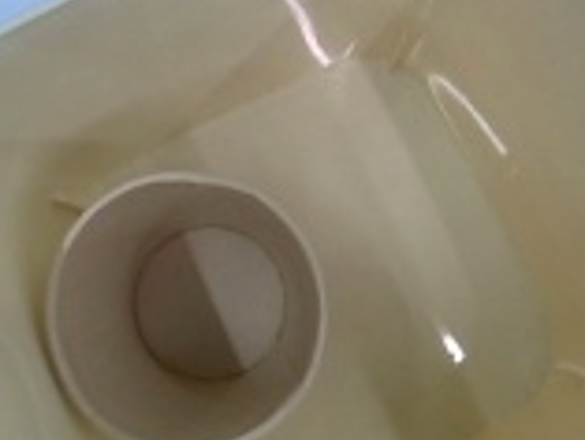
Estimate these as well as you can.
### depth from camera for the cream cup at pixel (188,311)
0.289 metres.

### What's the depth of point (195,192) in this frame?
0.230 metres.

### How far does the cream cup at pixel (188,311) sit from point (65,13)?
0.147 metres.

